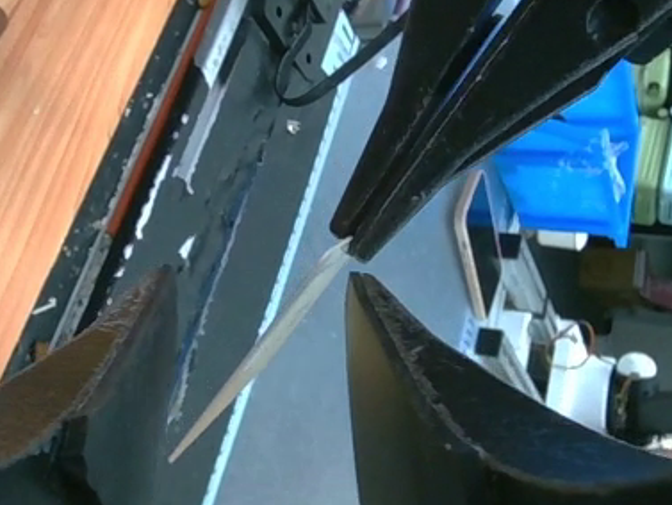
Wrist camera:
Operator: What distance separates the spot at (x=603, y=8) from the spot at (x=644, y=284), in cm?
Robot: around 507.7 centimeters
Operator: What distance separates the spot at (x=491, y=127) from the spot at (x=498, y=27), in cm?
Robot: around 1.9 centimeters
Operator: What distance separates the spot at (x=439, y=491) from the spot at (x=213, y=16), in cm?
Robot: around 34.4 centimeters
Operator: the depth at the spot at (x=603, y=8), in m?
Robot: around 0.135 meters
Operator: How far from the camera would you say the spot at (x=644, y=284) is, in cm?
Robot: around 487.4 centimeters
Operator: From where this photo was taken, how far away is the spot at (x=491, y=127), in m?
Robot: around 0.154 meters
